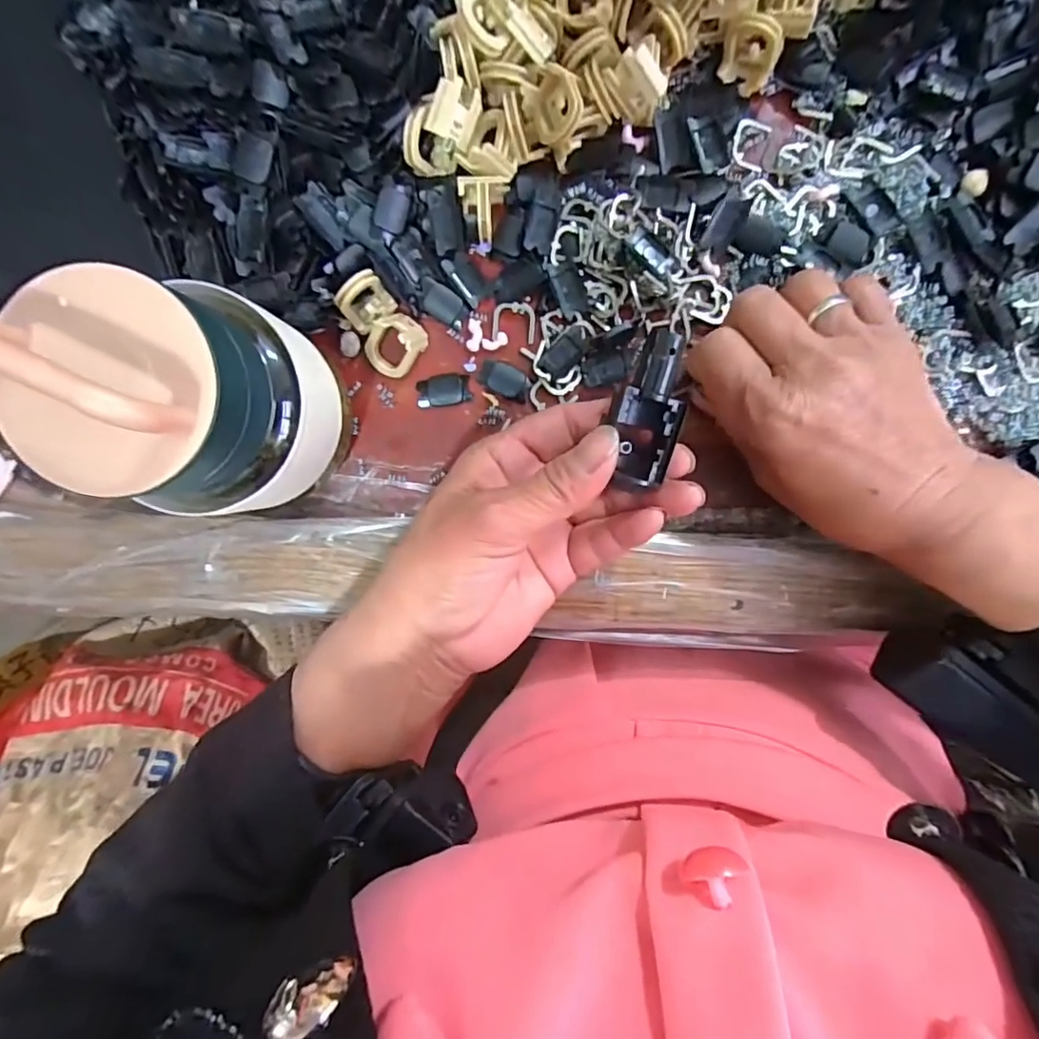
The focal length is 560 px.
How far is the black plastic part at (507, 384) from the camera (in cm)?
25.1
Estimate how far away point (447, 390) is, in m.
0.25
